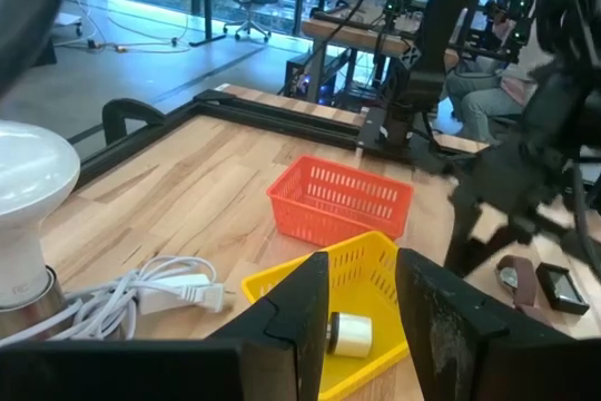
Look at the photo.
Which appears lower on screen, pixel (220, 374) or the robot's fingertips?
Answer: Pixel (220, 374).
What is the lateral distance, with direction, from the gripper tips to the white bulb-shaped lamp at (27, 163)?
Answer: Left by 17.0 centimeters.
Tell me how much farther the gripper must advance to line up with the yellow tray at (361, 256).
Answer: Approx. 23.0 centimeters.
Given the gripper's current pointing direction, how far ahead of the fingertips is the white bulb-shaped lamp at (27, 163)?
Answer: Approx. 8.5 centimeters.
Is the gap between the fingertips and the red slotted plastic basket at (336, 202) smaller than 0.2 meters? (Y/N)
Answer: N.
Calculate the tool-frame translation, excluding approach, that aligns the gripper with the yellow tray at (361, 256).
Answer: Right by 1.7 centimeters; down by 12.0 centimeters.
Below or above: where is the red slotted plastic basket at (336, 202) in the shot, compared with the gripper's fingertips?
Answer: Above.
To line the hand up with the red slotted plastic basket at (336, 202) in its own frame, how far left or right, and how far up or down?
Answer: Left by 0.7 centimeters; down by 10.9 centimeters.
